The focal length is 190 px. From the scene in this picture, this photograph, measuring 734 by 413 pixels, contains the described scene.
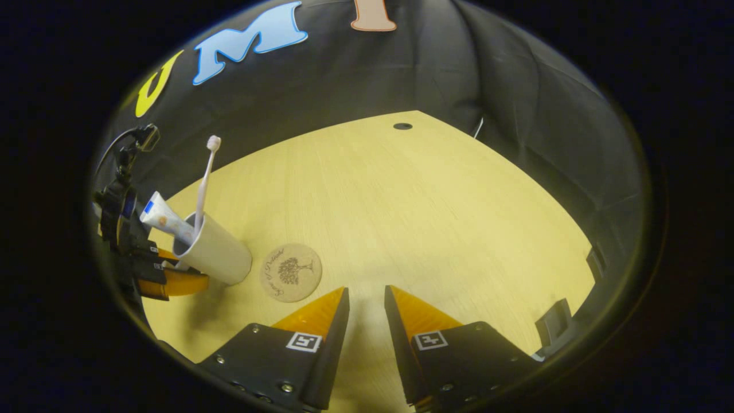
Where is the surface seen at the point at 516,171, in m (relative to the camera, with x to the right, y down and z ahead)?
(0.306, -0.119, 0.267)

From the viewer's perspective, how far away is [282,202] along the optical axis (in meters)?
0.302

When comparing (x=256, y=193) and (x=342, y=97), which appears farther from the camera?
(x=342, y=97)

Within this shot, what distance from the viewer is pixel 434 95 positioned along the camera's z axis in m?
0.413

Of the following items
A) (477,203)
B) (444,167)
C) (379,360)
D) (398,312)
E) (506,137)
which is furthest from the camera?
(506,137)

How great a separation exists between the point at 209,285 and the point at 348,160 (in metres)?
0.361

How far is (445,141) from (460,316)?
379 mm

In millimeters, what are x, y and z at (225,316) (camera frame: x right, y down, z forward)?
(-192, 146, 179)

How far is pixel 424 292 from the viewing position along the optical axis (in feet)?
0.600

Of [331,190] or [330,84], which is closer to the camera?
[331,190]

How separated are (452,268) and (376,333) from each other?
11.6cm

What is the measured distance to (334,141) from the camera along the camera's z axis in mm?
414

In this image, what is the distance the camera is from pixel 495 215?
8.67 inches

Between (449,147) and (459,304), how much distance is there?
33.2 centimetres

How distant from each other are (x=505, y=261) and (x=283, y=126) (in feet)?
1.981

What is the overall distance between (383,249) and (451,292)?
98 mm

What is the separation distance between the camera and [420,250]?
215 millimetres

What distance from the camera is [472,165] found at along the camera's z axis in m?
0.291

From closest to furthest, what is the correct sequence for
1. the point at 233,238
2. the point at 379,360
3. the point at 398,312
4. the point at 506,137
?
the point at 398,312 < the point at 379,360 < the point at 233,238 < the point at 506,137

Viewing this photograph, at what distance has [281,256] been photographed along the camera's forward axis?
0.233m

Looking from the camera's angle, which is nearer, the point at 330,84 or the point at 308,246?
the point at 308,246

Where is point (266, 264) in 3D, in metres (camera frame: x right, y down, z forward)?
(-0.130, 0.062, 0.227)

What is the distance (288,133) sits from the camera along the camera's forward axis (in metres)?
0.466
